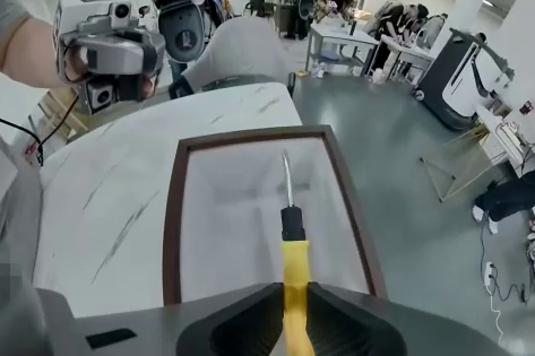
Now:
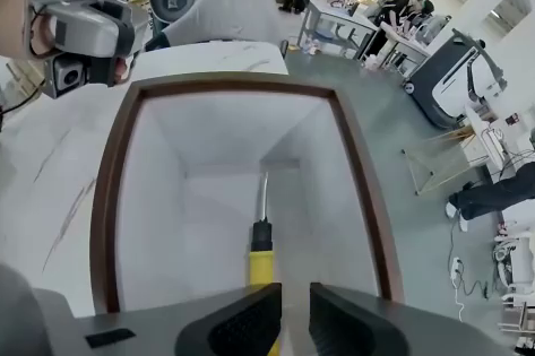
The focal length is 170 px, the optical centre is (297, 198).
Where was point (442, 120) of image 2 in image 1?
[457, 121]
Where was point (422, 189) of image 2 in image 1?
[446, 195]
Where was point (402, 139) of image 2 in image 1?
[419, 147]
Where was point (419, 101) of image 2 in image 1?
[430, 106]
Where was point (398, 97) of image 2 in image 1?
[410, 106]
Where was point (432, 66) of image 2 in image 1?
[438, 69]
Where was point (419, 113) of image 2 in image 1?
[432, 119]
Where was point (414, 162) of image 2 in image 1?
[434, 169]
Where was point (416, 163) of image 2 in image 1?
[437, 169]
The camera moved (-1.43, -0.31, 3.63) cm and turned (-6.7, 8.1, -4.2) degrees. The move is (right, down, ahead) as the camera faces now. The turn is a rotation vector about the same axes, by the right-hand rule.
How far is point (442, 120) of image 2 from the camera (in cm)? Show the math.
In image 1: (457, 121)
Lens distortion: too large to triangulate
Depth ≈ 155.6 cm
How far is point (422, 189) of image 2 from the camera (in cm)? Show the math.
In image 1: (446, 195)
Lens distortion: too large to triangulate
Depth ≈ 128.8 cm
